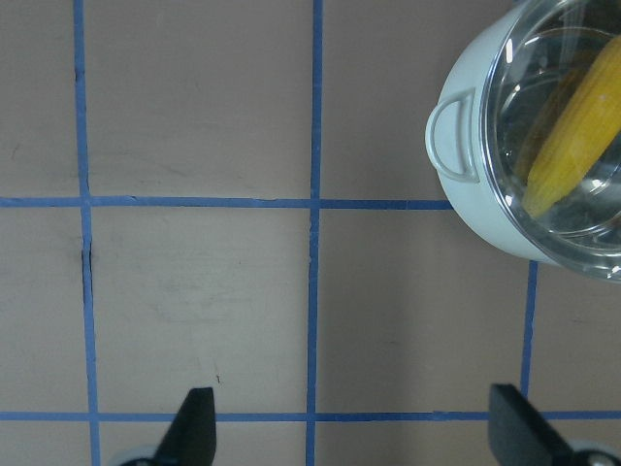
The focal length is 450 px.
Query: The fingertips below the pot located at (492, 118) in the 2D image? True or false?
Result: true
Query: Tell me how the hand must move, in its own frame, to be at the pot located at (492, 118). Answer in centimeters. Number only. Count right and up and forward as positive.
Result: (+12.4, +12.6, +19.3)
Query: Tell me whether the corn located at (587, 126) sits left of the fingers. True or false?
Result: false
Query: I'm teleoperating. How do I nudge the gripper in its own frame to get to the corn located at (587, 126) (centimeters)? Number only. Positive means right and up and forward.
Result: (+22.2, +12.5, +23.5)
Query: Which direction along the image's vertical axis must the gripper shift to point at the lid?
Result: up
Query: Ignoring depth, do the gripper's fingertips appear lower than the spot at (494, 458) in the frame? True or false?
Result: false
